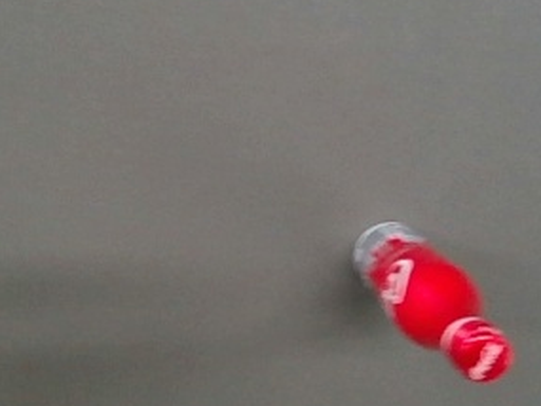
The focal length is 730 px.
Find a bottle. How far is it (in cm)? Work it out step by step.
Location: (428, 296)
Edges: (403, 333), (464, 273)
Size in the image = √((464 - 403)² + (333 - 273)²) = 86 px
Real size ≈ 4.8 cm
Depth = focal length · real size / size in the image = 730 · 4.8 / 86 = 40.7 cm
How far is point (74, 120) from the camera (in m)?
0.510
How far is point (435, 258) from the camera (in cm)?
43.9
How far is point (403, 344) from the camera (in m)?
0.550
